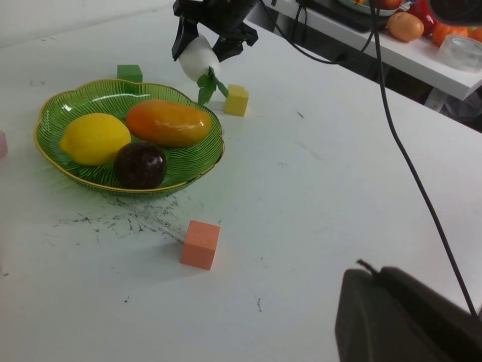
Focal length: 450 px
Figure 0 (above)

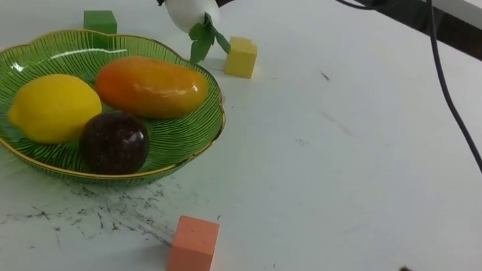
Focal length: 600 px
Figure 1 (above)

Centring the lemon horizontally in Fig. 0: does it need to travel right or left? Right
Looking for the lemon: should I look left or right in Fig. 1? Left
